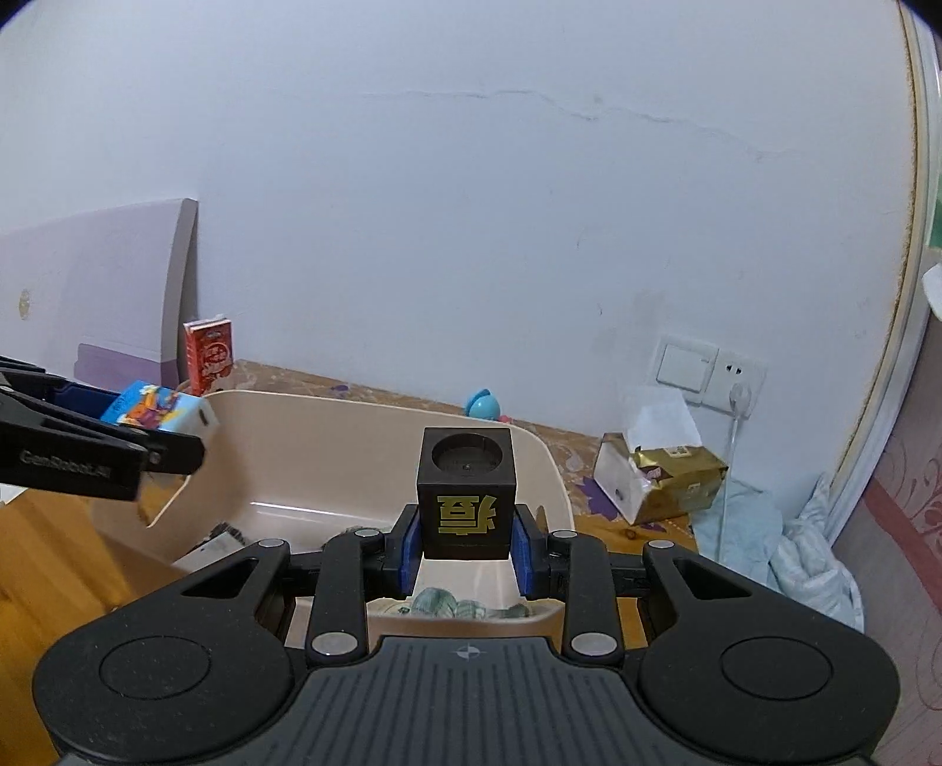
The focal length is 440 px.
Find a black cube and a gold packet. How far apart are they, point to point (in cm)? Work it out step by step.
Black cube: at (467, 491), depth ≈ 12.6 cm
Gold packet: at (677, 478), depth ≈ 43.7 cm
Difference across the image ≈ 23.4 cm
Depth difference = 43.7 - 12.6 = 31.1 cm
Distance = √(difference across the image² + depth difference²) = √(23.4² + 31.1²) = 38.9 cm
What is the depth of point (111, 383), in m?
0.704
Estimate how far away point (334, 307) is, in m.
0.653
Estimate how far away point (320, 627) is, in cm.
6.1
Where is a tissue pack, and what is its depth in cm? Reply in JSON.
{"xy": [156, 413], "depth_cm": 18.0}
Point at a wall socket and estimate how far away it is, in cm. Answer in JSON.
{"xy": [736, 377], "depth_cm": 54.6}
